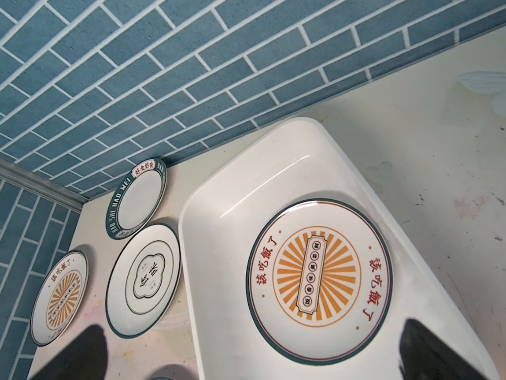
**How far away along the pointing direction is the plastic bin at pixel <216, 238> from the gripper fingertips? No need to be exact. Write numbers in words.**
thirty-one centimetres

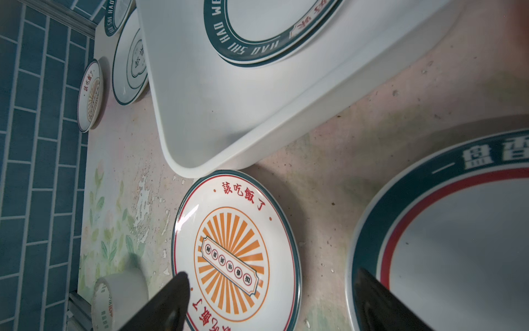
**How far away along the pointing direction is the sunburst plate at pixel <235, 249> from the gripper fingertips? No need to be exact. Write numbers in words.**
nine centimetres

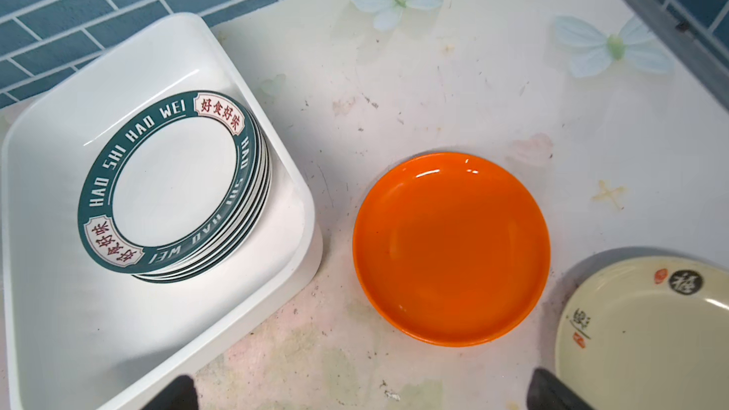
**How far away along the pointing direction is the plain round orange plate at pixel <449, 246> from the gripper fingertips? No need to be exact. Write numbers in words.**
seventeen centimetres

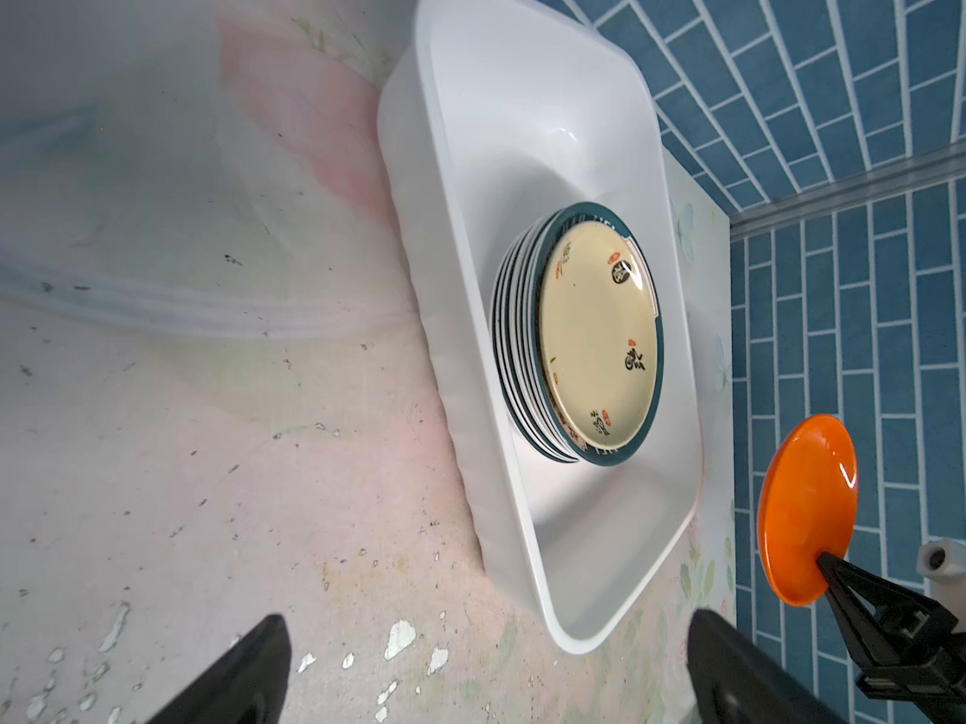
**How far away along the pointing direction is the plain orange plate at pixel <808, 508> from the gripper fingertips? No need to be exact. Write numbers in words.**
twenty-one centimetres

